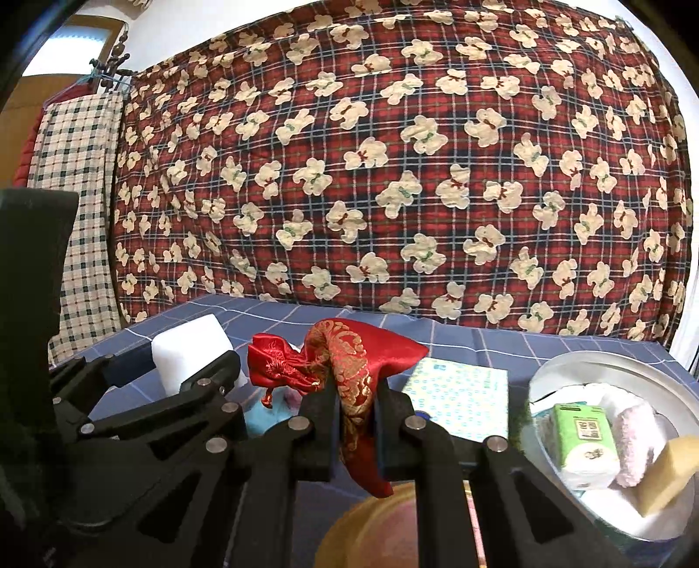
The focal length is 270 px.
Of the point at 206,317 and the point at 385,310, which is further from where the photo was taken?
the point at 385,310

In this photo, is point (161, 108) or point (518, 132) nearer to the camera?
point (518, 132)

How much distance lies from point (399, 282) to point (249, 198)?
0.343 meters

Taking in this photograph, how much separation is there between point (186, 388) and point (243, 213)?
1.588 feet

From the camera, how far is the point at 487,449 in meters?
0.063

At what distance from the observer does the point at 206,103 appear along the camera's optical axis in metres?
0.461

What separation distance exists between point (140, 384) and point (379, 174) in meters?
0.476

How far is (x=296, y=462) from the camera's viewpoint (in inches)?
2.56

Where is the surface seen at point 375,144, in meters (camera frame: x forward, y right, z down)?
(0.401, 0.038, -0.267)

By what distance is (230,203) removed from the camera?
50.6cm

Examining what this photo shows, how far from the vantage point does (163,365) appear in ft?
0.441

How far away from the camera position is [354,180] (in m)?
0.427

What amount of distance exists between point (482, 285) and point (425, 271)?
112mm

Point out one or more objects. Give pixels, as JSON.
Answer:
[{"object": "pink fluffy cloth", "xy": [634, 441]}, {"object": "yellow sponge", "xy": [669, 472]}, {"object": "round metal tin", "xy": [673, 389]}, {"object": "green tissue pack", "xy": [581, 437]}]

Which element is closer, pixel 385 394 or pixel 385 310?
pixel 385 394

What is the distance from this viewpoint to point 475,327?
478mm

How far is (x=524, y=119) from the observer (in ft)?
1.031

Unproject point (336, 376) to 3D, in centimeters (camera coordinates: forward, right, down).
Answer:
(9.7, -0.6, 2.8)
